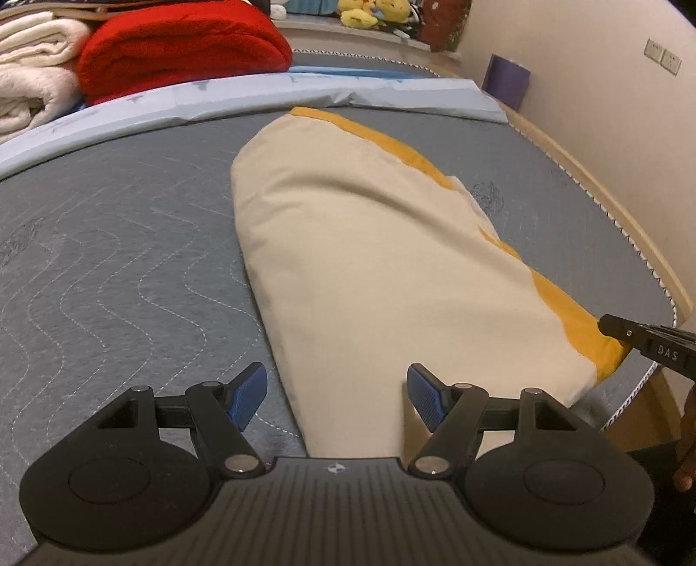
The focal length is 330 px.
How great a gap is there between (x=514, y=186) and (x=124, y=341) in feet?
2.418

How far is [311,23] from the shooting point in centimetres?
98.3

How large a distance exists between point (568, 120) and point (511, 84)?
31.5 cm

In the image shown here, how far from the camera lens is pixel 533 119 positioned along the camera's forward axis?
118.3cm

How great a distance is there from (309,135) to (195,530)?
12.08 inches

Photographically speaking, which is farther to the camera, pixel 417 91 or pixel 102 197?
pixel 417 91

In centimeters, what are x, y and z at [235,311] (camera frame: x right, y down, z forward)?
(-10.4, 2.0, 30.2)

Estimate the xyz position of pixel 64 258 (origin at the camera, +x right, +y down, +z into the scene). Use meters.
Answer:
(-0.349, -0.040, 0.293)

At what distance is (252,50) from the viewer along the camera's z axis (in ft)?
2.049

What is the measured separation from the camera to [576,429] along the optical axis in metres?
0.065

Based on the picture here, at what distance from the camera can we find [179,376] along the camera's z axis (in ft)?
0.821

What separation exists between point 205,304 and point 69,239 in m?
0.242

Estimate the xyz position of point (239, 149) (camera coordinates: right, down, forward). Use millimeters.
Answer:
(-176, -246, 502)

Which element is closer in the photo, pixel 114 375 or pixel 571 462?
pixel 571 462

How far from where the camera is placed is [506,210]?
0.534 m

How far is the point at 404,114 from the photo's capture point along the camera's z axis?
2.438 ft

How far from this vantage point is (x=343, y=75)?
830 mm

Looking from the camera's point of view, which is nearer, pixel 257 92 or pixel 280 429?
pixel 280 429

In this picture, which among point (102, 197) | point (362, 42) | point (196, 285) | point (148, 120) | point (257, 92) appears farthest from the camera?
point (362, 42)

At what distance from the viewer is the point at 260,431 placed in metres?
0.235

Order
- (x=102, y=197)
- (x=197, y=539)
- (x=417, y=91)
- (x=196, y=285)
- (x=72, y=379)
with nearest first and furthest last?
(x=197, y=539)
(x=72, y=379)
(x=196, y=285)
(x=102, y=197)
(x=417, y=91)

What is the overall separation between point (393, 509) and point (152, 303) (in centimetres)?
31.5

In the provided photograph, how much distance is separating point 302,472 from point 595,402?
43.2cm
